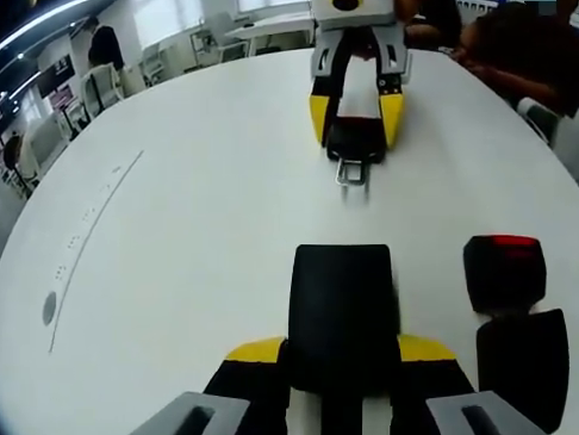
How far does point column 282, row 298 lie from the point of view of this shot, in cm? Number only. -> 14.5
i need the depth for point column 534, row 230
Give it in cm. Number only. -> 12.6
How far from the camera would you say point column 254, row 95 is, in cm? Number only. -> 36.0
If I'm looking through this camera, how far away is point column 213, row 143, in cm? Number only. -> 28.2
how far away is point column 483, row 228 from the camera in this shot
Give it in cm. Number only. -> 14.2
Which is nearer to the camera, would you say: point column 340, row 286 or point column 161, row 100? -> point column 340, row 286
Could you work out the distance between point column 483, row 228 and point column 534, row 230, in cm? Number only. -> 5.2
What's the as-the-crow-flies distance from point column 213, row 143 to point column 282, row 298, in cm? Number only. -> 21.1
